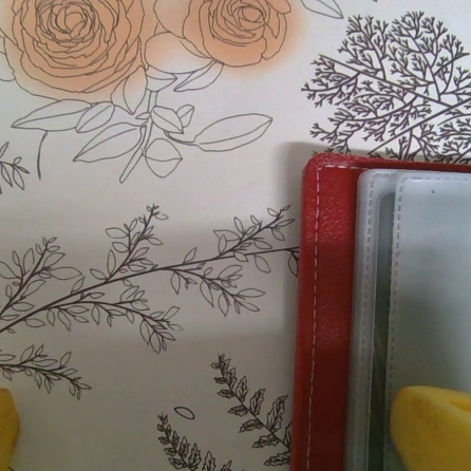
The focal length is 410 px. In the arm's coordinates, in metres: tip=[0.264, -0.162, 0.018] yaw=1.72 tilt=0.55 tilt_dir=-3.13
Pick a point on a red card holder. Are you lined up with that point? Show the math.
Red card holder: at (331, 174)
Where the gripper would land: (217, 398)
Gap right in the image ≈ 0.027 m
Gap up in the image ≈ 0.054 m
Image right, in the arm's axes = (cos(yaw), sin(yaw)) = (cos(1.72), sin(1.72)) = (-0.149, 0.989)
Image up, in the arm's axes = (-sin(yaw), cos(yaw)) = (-0.989, -0.149)
Move = gap right × image right + gap up × image up = 0.027 × (-0.149, 0.989) + 0.054 × (-0.989, -0.149) = (-0.057, 0.019) m
New position = tip + move = (0.264, -0.162) + (-0.057, 0.019) = (0.207, -0.143) m
Length of the move = √((-0.057)² + 0.019²) = 0.060 m
Lined up (within 0.02 m)? 0.060 ≥ 0.02, so no
